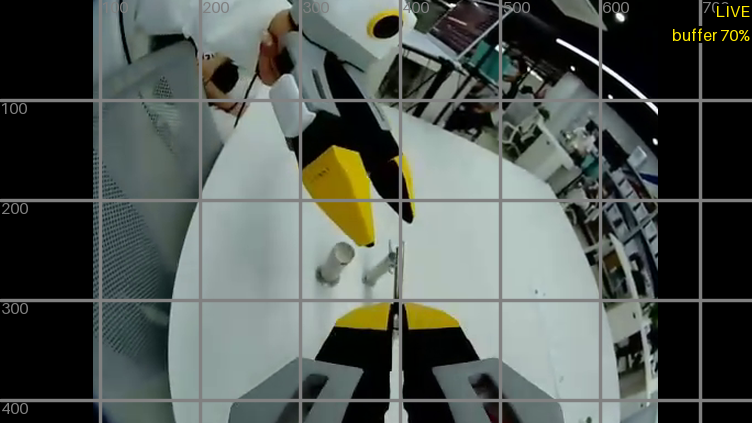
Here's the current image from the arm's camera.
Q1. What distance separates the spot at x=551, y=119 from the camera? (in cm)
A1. 383.1 cm.

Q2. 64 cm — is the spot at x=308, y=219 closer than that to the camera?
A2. Yes.

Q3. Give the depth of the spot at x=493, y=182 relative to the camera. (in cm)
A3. 56.7 cm.

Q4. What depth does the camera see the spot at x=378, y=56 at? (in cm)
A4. 15.0 cm.

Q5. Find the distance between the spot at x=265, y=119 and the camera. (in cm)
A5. 34.6 cm.

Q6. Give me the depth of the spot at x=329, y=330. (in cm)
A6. 21.1 cm.

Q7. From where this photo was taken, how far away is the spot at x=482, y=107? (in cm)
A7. 193.8 cm.

